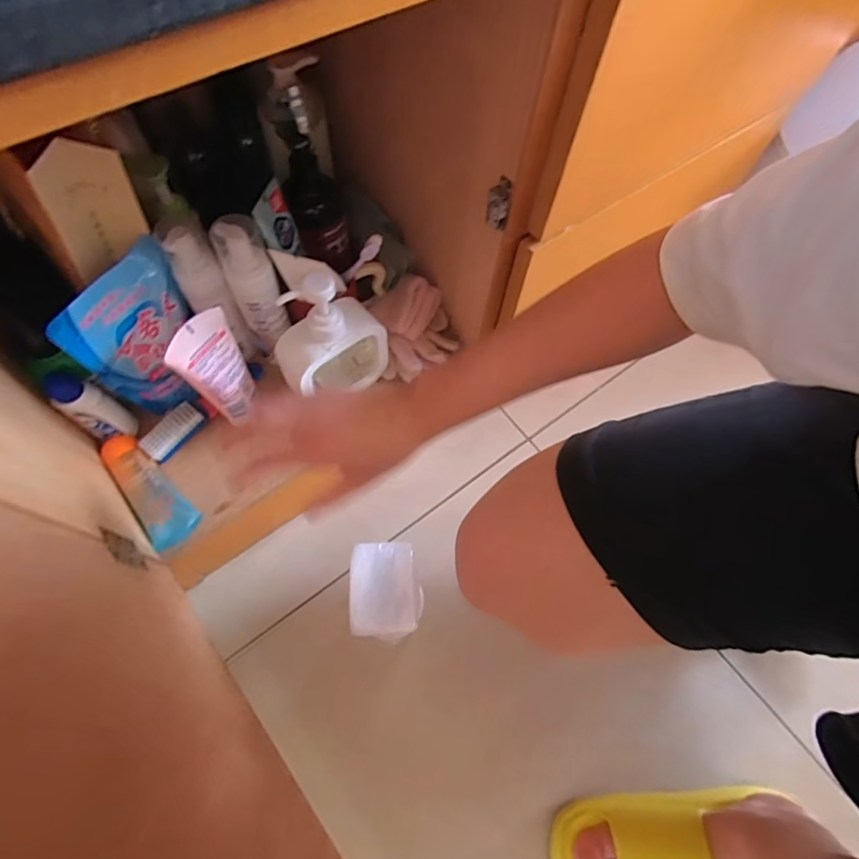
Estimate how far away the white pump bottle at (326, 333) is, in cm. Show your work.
Edge pixels: (326, 269), (326, 390)
Actual span ≈ 12.6 cm
Apparent span = 390 − 269 = 121 px
Focal length ≈ 490 px
Distance from the camera = focal length × actual span ÷ apparent span = 490 × 12.6 ÷ 121 = 51.0 cm
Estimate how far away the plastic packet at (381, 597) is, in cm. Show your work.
Edge pixels: (386, 542), (386, 640)
Actual span ≈ 8.8 cm
Apparent span = 640 − 542 = 98 px
Distance from the camera = focal length × actual span ÷ apparent span = 490 × 8.8 ÷ 98 = 44.0 cm
